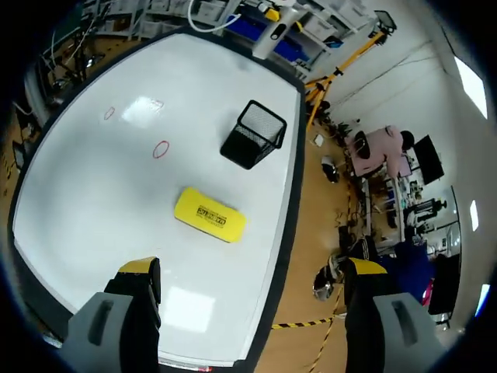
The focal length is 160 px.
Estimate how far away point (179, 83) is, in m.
0.31
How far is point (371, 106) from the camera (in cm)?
184.0
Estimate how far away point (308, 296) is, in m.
1.20
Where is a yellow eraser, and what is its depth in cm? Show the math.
Location: (197, 210)
Endpoints: (203, 231), (217, 202)
Apparent span = √((217 - 203)² + (231 - 202)²) = 32 px
Actual span ≈ 4.8 cm
Distance from the camera = focal length × actual span / apparent span = 160 × 4.8 / 32 = 24.0 cm
